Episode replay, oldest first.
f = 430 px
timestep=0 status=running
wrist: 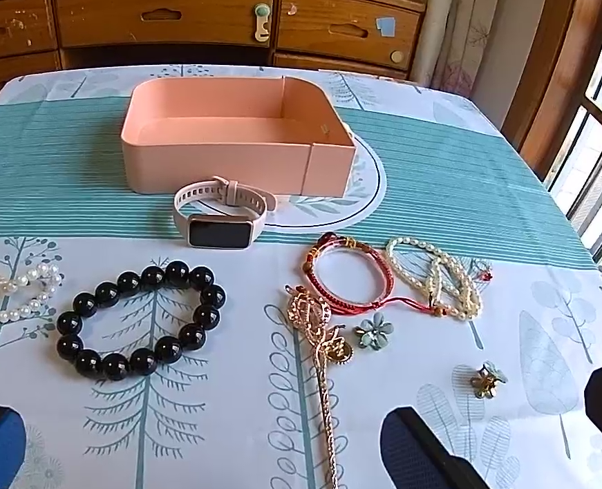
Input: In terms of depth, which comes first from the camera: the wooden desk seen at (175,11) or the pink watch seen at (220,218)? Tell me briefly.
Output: The pink watch is closer to the camera.
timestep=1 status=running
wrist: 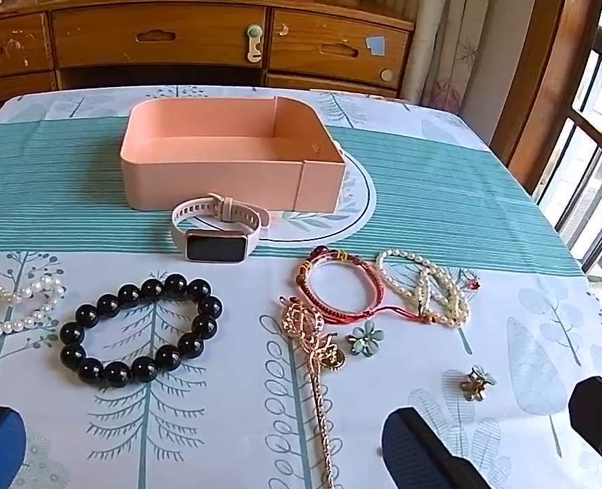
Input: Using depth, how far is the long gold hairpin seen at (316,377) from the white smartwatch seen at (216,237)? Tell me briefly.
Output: My estimate is 116 mm.
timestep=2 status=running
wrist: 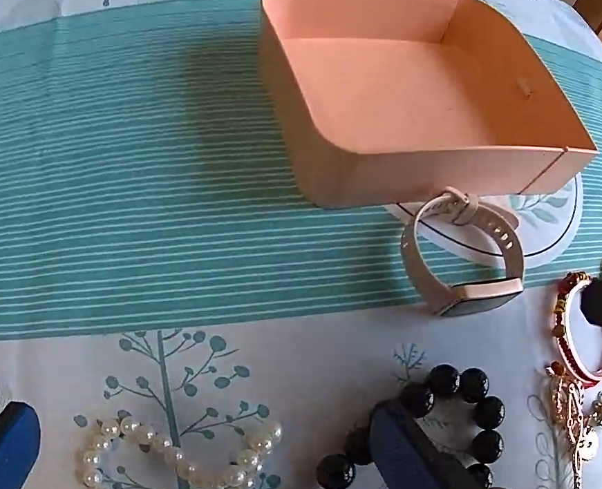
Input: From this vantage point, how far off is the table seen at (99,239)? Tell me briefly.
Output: It's 176 mm away.
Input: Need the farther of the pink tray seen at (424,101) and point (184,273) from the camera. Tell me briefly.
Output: Farther: the pink tray seen at (424,101)
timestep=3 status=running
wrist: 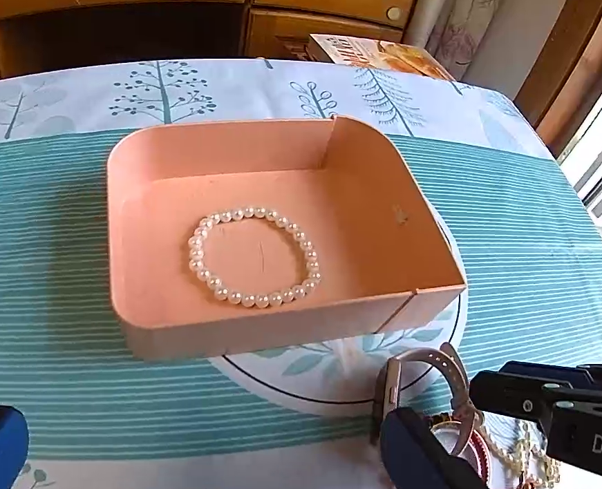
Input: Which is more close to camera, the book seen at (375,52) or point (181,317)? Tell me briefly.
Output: The nearer one is point (181,317).
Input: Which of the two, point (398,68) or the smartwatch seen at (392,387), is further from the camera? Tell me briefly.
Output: Point (398,68) is further away.
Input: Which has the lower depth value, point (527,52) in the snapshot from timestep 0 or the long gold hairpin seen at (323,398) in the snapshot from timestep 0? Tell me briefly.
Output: Closer: the long gold hairpin seen at (323,398) in the snapshot from timestep 0
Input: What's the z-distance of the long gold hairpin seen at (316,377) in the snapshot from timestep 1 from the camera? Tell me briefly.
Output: Its depth is about 240 mm.
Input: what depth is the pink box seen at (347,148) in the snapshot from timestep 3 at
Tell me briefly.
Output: It's roughly 291 mm from the lens.
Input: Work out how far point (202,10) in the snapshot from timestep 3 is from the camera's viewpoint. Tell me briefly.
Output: It's 741 mm away.
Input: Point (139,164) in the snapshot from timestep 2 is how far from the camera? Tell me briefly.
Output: 195 mm, roughly.
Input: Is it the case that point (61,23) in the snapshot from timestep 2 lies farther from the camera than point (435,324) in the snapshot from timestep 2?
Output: Yes.
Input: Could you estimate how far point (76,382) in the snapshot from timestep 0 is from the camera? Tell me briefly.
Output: About 197 mm from the camera.
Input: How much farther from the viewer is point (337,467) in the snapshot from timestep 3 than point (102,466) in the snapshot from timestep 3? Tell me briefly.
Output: 30 mm.
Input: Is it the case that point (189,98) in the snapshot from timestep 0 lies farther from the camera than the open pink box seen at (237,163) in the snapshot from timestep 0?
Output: Yes.
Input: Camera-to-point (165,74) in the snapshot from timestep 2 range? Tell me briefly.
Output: 224 mm from the camera.
